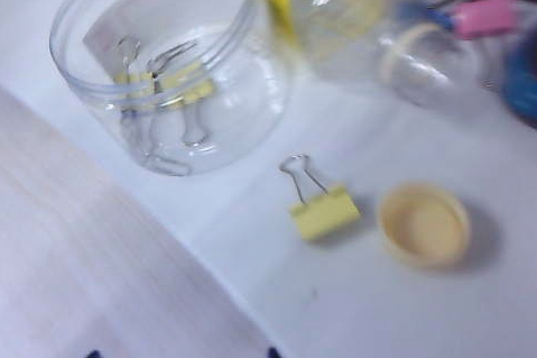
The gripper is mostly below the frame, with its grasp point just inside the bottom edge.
[request] If we only count the gripper's forward direction, how far is the yellow binder clip at pixel column 317, row 216 from the fingertips?
[reply] Roughly 10.5 cm ahead of the tips.
[request] How much do the fingers need to go left or right to get in line with the yellow binder clip at pixel column 317, row 216?
[reply] Around 4.0 cm to the right.
